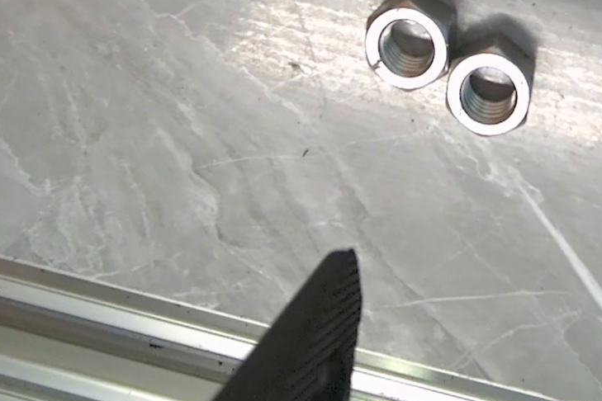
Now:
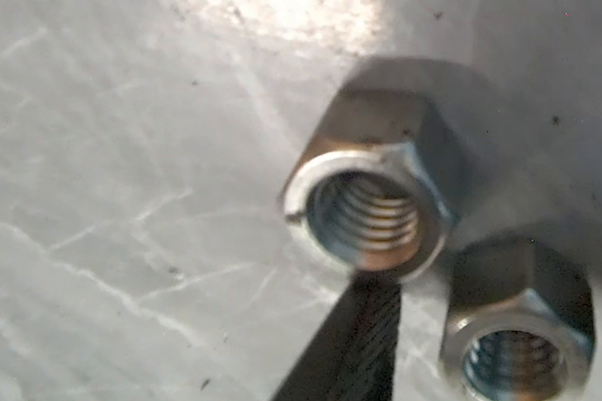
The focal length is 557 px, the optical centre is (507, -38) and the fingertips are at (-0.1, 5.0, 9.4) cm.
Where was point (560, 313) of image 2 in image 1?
[512, 61]
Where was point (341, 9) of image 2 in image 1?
out of view
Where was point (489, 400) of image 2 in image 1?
[472, 117]
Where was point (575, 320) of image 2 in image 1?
[521, 67]
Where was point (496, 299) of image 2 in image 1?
[476, 52]
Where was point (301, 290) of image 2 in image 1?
[367, 78]
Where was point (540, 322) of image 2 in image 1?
[499, 60]
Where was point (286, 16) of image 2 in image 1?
out of view
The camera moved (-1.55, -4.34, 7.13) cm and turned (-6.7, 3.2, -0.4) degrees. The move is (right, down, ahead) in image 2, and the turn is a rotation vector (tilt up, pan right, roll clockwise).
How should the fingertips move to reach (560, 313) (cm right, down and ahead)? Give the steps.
In image 1: (512, 61)
Lens distortion: small
With the camera's turn undone = (512, 61) rotated by (6.7, -3.2, 0.4) degrees = (481, -5)
Shift in y = -5 − 313 = -318 px
Pixels from centre = -5 − (-38) = 33 px
Depth = (focal length × move down − pixels from centre × move ahead) ÷ shift = (557 × (-4.34) − 33 × 7.13) ÷ (-318) = (-2417.38 − 235.29) ÷ (-318) = -2652.67 ÷ (-318) = 8.3 cm
Right of the camera ≈ 0.8 cm
Down from the camera ≈ 5.0 cm
From the fingertips = (right, down, depth) − fingertips = (0.8, 5.0, 8.3) − (-0.1, 5.0, 9.4) = (0.9, 0.0, -1.1) cm
Between the fingers? yes
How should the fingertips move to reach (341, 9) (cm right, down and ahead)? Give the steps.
In image 1: out of view, so can't triangulate
Depth by eye ≈ 8.1 cm
Right of the camera = (x − centre x) × depth ÷ focal length = (341 − 507) × 8.1 ÷ 557 = -2.4 cm
Down from the camera = (y − centre y) × depth ÷ focal length = (9 − (-38)) × 8.1 ÷ 557 = 0.7 cm
From the fingertips = (right, down, depth) − fingertips = (-2.4, 0.7, 8.1) − (-0.1, 5.0, 9.4) = (-2.3, -4.3, -1.3) cm
Between the fingers? no
